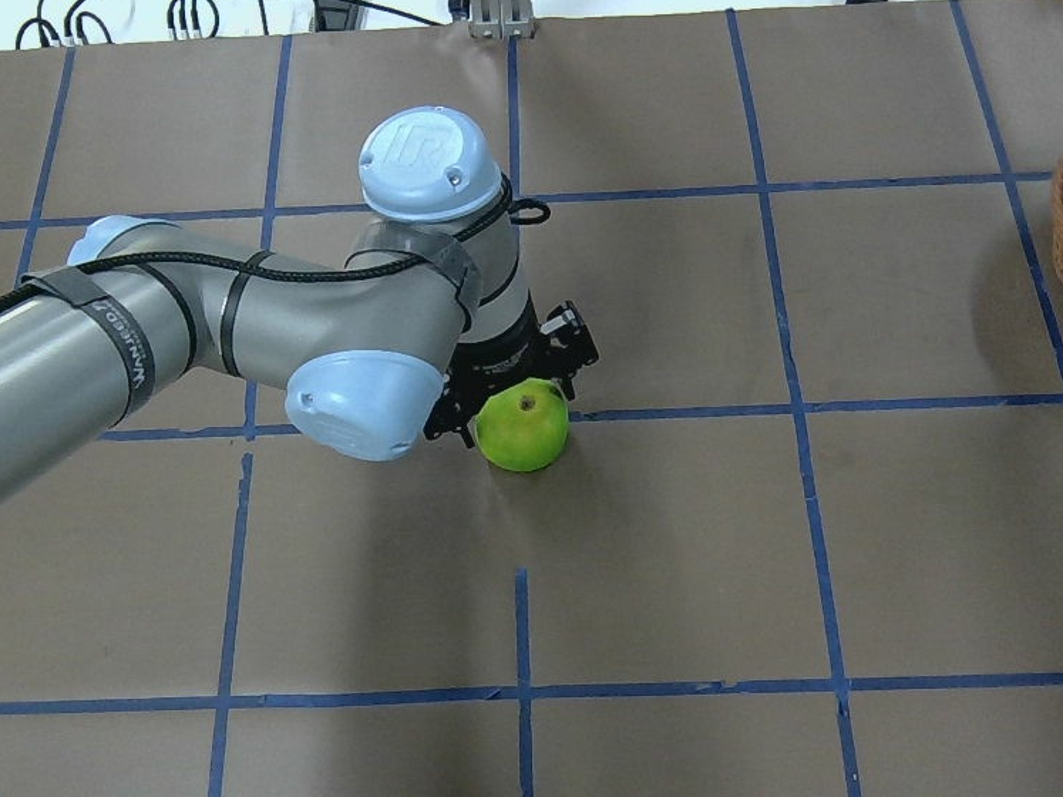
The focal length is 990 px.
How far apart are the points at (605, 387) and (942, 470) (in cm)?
29.3
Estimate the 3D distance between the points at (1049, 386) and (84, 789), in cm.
86.9
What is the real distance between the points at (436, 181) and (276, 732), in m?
0.469
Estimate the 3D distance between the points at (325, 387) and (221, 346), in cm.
7.8
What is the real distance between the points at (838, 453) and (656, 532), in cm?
17.6
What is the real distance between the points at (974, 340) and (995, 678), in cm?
30.4
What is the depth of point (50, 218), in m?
1.000
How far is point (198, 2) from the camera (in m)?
1.181
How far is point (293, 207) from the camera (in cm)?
99.2
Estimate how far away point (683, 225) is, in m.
0.954
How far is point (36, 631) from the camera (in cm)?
82.9
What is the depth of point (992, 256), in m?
0.927
